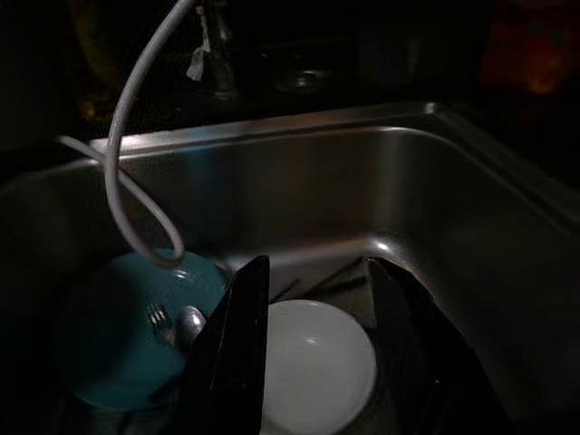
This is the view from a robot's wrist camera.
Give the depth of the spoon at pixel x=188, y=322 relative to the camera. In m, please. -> About 0.427m
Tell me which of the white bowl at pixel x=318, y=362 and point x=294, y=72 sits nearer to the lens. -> The white bowl at pixel x=318, y=362
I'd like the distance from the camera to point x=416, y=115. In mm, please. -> About 448mm
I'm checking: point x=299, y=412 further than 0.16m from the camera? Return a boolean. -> True
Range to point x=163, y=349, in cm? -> About 41.1cm
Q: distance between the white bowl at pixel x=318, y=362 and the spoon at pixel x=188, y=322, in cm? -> About 15.8cm
